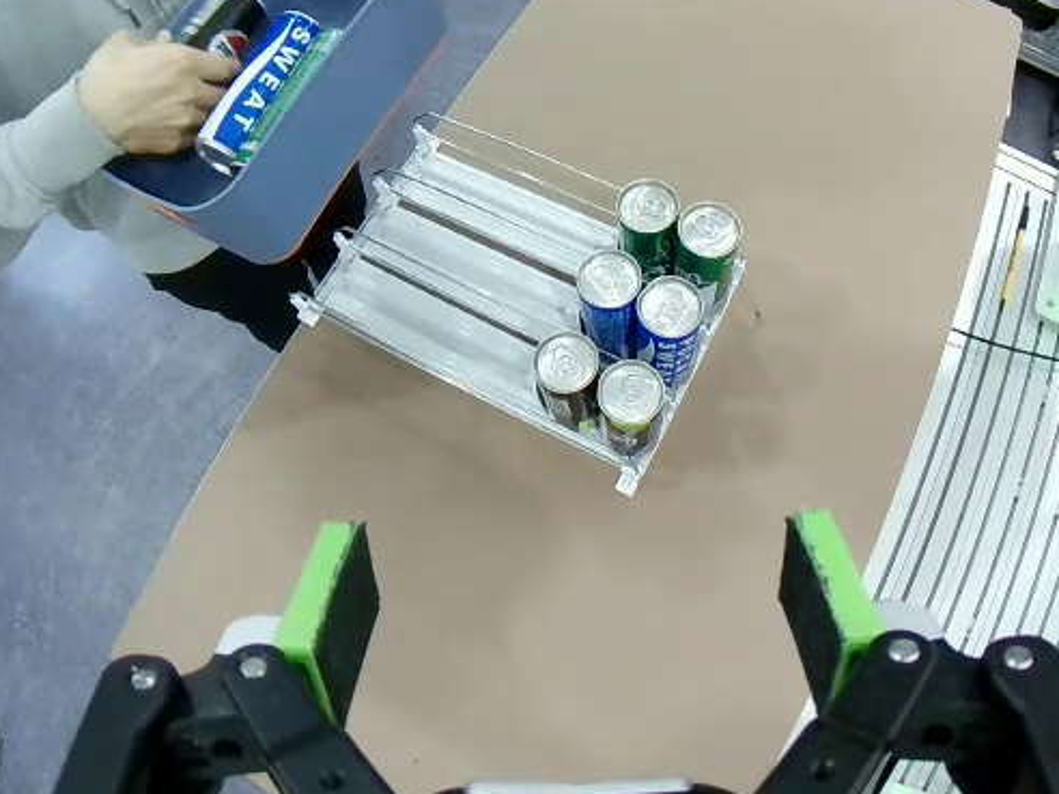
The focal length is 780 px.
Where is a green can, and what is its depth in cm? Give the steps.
Position in the image: (646, 203)
Opposite edges: (620, 230), (674, 230)
Span in the image = 674 - 620 = 54 px
True span: about 4.4 cm
Depth = focal length * true span / span in the image = 780 * 4.4 / 54 = 63.6 cm
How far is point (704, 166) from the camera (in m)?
0.808
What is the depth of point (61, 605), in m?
1.462
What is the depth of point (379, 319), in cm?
75.3
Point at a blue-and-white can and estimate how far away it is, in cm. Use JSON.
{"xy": [229, 123], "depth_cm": 53.1}
